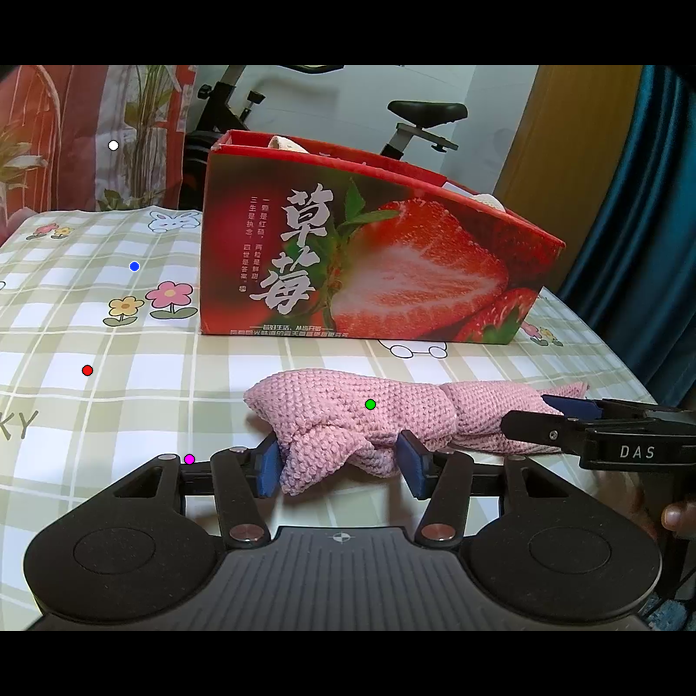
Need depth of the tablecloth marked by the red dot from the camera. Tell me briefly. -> Somewhere near 161 millimeters.
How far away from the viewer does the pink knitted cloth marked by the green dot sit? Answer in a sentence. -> It's 152 millimeters away.
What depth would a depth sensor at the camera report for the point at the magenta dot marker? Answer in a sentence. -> The depth is 145 millimeters.
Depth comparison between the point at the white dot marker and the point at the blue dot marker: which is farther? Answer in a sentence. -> The point at the white dot marker is the more distant one.
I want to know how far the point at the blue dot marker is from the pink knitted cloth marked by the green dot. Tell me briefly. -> About 267 millimeters.
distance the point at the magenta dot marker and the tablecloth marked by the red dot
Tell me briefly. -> Roughly 99 millimeters in a straight line.
